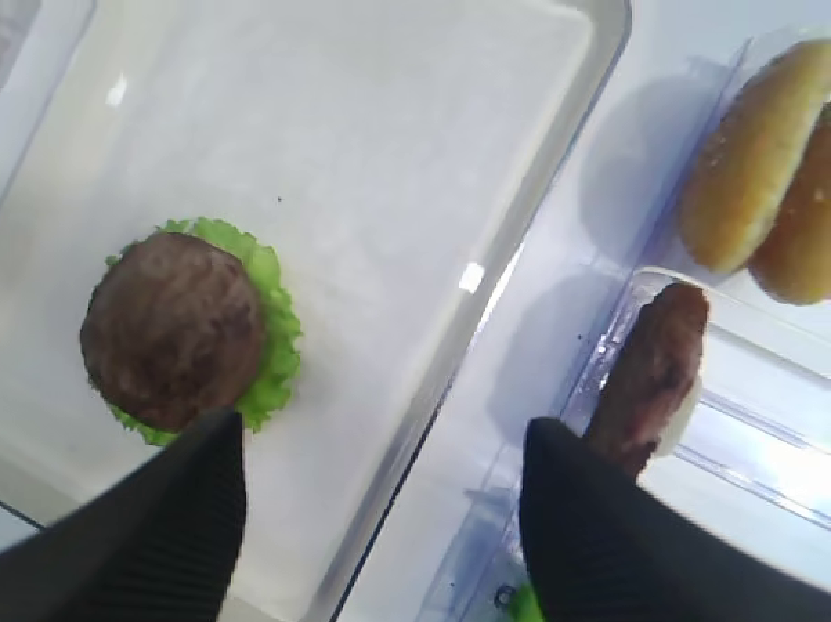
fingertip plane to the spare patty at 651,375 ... 116 millimeters
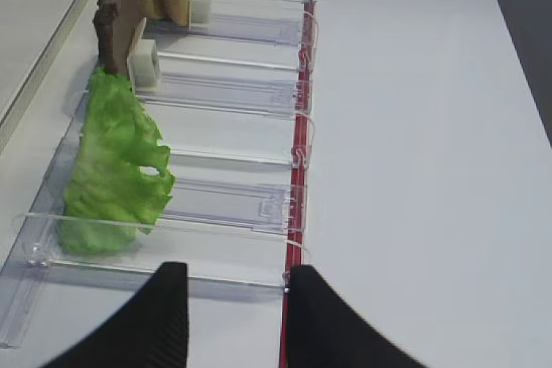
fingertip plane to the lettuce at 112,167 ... 177 millimeters
